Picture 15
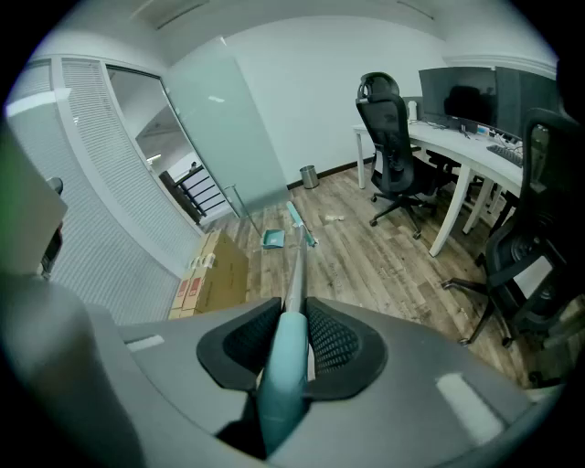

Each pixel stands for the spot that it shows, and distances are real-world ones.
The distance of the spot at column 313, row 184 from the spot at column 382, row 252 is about 1443 millimetres.
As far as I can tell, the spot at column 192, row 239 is 1057 millimetres from the camera.
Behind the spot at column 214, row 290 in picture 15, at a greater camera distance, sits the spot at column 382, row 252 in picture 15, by 187 millimetres.
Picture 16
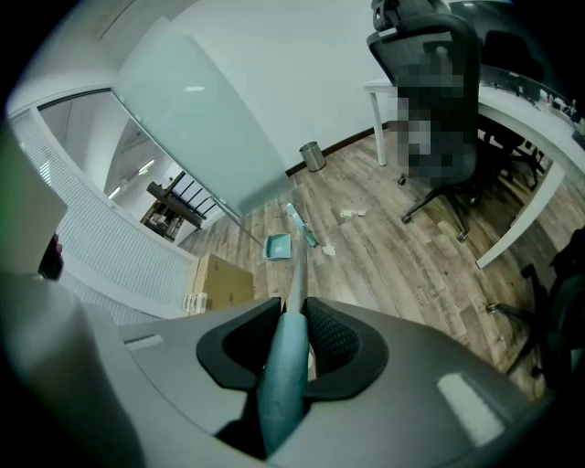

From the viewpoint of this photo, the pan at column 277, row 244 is 1221 millimetres away.
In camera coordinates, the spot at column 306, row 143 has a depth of 1554 millimetres.
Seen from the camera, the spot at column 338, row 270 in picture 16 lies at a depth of 846 millimetres.
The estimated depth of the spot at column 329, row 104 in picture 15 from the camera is 1514 millimetres.
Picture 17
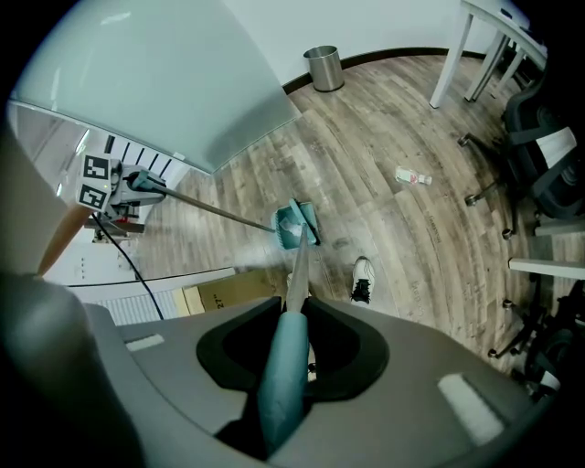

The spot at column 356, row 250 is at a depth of 655 millimetres.
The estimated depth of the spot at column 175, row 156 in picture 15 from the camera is 1896 millimetres.
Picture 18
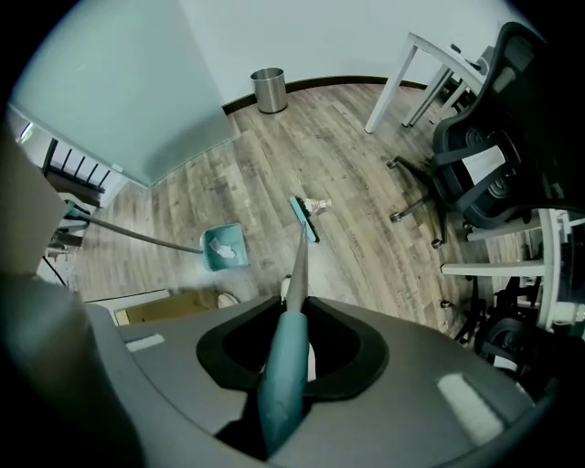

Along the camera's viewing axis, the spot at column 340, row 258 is 708 millimetres out.
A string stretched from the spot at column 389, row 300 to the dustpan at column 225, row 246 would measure 998 millimetres.
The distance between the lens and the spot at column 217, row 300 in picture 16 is 719 millimetres.
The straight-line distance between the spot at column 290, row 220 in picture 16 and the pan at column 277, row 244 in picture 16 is 270 millimetres.
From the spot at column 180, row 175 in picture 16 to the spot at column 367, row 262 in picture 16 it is 2622 millimetres.
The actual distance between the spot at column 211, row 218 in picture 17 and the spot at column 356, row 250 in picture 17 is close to 1117 millimetres.
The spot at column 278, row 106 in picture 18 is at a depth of 851 millimetres.
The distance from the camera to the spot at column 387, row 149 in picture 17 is 618 millimetres.
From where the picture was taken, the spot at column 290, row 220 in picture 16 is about 1330 millimetres away.
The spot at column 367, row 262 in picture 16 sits 778 millimetres from the camera.
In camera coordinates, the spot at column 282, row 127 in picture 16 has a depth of 1379 millimetres.
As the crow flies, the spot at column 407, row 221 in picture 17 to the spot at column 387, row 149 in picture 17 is 413 millimetres.
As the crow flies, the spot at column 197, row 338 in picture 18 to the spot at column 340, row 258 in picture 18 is 730 millimetres.
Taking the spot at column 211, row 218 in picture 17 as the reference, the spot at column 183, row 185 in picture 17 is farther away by 266 millimetres.
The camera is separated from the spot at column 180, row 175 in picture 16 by 1691 millimetres.
